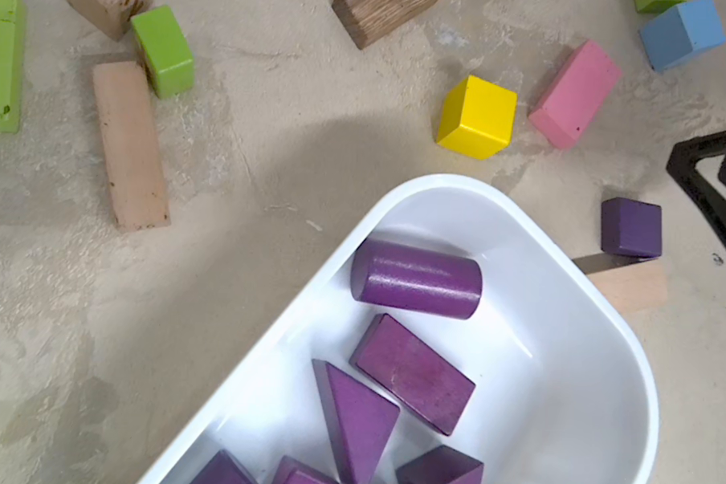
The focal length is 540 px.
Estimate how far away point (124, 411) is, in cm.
24.2
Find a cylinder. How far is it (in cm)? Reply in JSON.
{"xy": [409, 278], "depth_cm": 25.4}
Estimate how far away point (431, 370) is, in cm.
26.5
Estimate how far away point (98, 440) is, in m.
0.237
